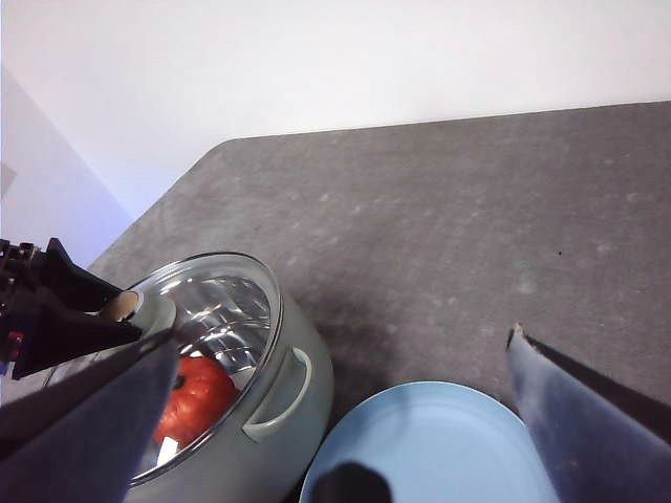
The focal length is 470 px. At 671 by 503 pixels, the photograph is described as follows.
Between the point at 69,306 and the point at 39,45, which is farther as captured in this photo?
the point at 39,45

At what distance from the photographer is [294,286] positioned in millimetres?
624

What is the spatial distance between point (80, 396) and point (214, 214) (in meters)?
0.789

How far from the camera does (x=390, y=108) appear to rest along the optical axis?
828mm

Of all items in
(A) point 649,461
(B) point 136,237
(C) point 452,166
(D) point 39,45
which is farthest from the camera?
(D) point 39,45

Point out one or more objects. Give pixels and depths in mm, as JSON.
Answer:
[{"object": "pumpkin", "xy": [199, 392], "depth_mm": 412}]

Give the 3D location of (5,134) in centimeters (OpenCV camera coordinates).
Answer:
(-89.3, -30.6, 124.9)

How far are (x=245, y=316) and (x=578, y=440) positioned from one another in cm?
44.5

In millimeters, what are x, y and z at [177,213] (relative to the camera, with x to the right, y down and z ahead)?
(-319, -71, 909)

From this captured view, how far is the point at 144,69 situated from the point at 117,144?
353mm

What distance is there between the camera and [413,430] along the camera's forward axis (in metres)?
0.417

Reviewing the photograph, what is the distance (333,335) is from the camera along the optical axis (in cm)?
53.5

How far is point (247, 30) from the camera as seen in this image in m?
0.842

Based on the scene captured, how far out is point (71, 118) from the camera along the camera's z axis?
132.5 cm

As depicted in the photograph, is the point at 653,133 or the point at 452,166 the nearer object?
the point at 653,133

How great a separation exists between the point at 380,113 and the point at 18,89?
102.4 centimetres

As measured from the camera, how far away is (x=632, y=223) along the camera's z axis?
493 mm

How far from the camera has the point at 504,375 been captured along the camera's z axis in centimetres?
42.6
